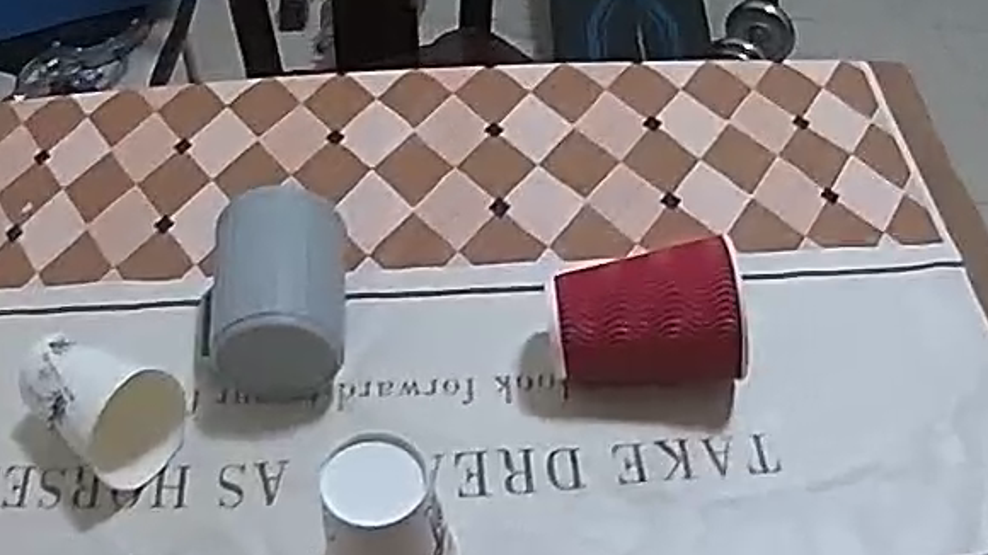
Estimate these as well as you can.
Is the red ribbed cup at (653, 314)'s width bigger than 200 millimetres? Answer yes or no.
no

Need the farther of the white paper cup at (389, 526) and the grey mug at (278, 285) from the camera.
grey mug

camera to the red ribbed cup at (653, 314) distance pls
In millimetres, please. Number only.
615

